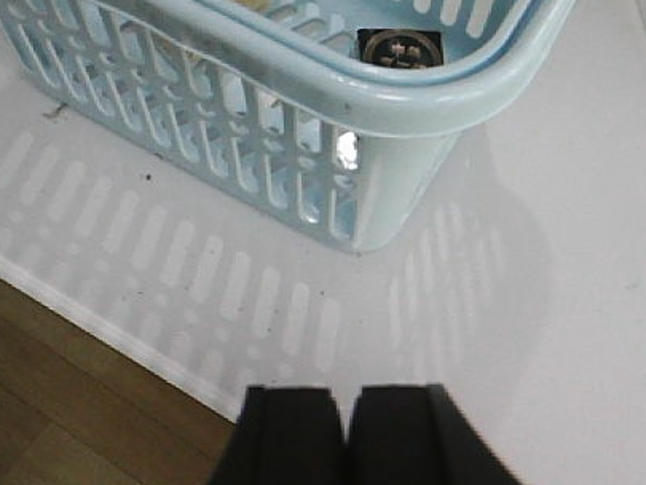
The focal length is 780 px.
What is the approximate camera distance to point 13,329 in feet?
3.878

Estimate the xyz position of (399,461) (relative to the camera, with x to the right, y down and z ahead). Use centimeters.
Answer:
(0.9, 2.7, 9.7)

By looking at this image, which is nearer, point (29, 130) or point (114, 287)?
point (114, 287)

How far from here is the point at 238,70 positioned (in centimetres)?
29.2

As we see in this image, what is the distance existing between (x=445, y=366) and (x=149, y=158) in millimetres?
212

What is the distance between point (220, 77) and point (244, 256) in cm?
13.3

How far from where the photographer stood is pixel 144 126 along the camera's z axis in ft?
1.433

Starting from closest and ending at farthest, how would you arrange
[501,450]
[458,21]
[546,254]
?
[501,450], [546,254], [458,21]

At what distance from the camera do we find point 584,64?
53.0cm

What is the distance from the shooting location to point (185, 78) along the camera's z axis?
0.359m

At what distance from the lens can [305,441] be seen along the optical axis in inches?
3.99

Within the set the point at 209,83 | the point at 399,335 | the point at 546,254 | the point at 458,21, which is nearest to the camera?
the point at 209,83

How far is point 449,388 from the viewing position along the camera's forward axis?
41.7 centimetres

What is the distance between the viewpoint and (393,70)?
0.275 metres

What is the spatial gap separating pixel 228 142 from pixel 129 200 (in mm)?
96

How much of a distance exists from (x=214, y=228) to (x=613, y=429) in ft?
0.795

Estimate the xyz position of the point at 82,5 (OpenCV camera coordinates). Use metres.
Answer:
(-0.109, -0.108, 0.359)

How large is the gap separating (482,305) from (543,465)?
90mm

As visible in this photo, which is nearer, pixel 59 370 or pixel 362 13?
pixel 362 13

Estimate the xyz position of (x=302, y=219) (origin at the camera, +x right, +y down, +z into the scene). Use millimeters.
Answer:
(-11, -13, 432)

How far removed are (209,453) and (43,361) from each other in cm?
28.3

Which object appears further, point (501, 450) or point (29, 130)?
point (29, 130)

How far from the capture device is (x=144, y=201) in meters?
0.460
